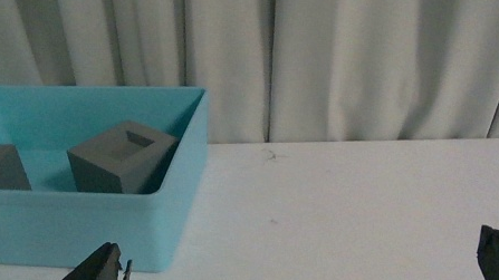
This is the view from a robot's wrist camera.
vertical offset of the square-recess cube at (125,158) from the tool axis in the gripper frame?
18.0cm down
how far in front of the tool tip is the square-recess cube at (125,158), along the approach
~33.0cm
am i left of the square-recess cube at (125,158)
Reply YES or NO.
NO
